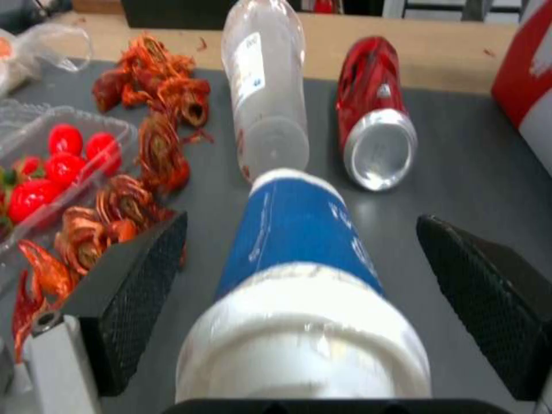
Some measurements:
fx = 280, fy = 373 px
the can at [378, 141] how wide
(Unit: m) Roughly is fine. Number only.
0.06
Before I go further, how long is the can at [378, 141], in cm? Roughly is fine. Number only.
13
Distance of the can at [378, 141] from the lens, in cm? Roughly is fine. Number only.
23
